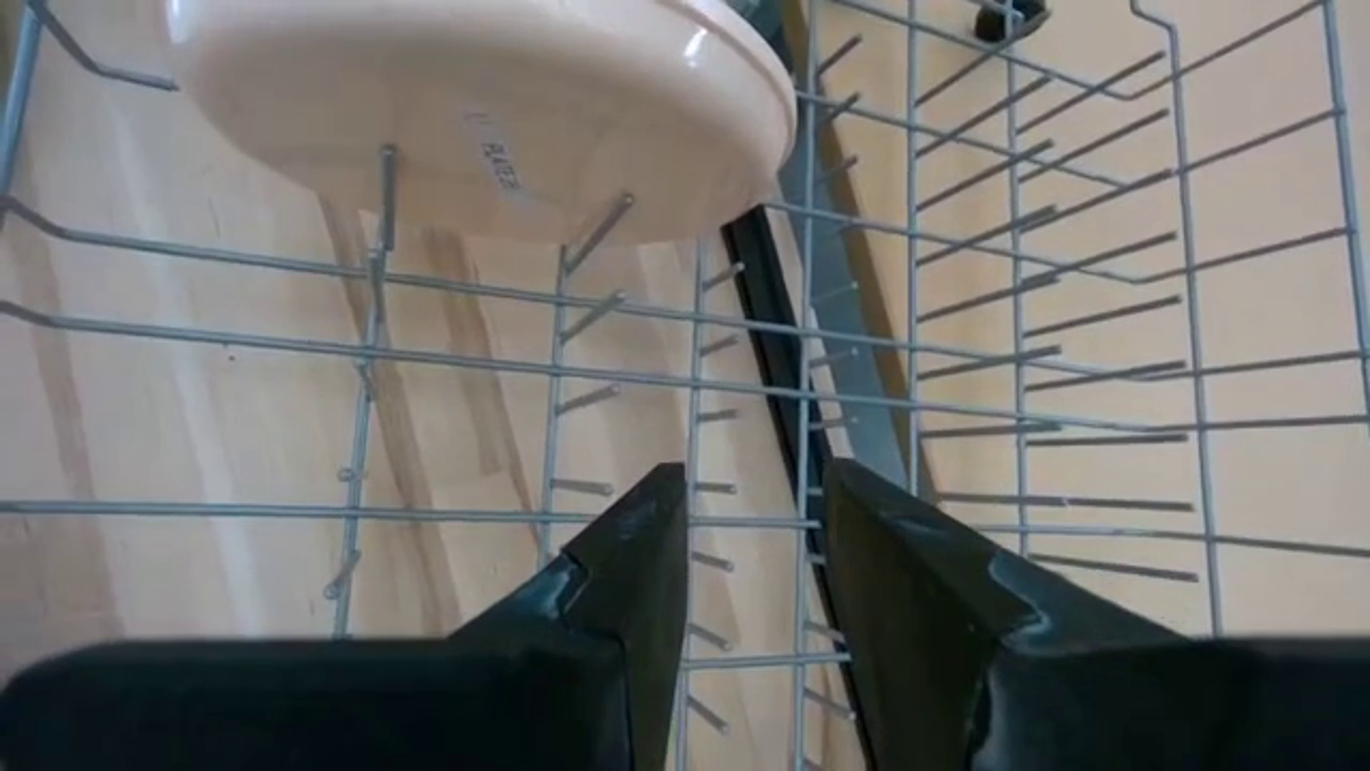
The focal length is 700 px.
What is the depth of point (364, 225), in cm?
32.9
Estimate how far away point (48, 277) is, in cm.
28.4
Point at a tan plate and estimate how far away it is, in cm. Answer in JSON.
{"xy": [482, 108], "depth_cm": 17.2}
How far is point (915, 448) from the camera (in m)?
0.398
